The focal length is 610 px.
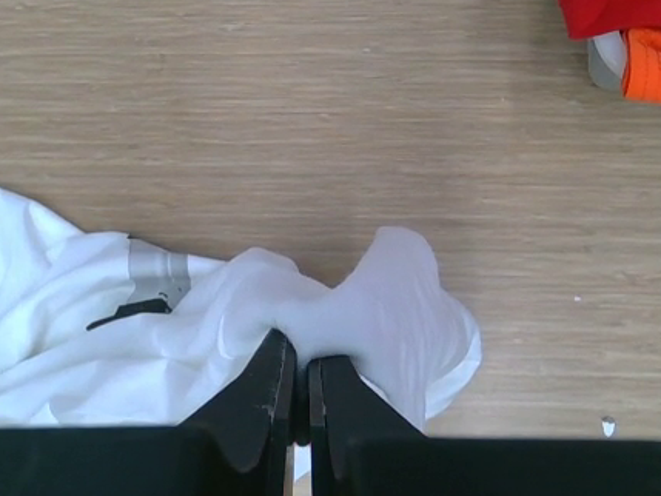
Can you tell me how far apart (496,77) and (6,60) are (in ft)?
1.19

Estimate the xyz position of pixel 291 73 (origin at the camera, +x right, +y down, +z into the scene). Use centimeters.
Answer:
(-2.8, -12.7, 44.4)

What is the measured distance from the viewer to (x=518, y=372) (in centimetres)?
41.9

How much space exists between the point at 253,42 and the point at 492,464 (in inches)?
17.67

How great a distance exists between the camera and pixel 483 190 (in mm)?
432

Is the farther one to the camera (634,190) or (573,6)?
(634,190)

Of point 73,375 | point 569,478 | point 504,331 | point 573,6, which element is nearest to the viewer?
point 569,478

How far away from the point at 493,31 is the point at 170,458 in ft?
1.50

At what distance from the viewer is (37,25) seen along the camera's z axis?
0.45 meters

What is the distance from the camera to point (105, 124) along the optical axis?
441 millimetres

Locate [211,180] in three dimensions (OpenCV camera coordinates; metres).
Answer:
(-0.086, -0.048, 0.436)

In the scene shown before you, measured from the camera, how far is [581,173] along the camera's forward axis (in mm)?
432

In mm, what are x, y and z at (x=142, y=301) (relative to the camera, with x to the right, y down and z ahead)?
(-132, 37, 419)

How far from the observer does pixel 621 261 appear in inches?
16.74

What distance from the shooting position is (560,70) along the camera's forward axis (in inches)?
17.35

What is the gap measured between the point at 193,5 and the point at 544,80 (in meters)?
0.26

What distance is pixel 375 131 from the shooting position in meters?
0.44

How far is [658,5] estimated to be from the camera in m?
0.32

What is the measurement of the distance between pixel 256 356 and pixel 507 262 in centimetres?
33.7

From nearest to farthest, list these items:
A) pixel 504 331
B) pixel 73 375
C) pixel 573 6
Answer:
pixel 573 6, pixel 73 375, pixel 504 331

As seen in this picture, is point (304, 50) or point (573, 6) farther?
point (304, 50)

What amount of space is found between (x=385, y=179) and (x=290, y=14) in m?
0.14

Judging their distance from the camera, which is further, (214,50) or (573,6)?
(214,50)
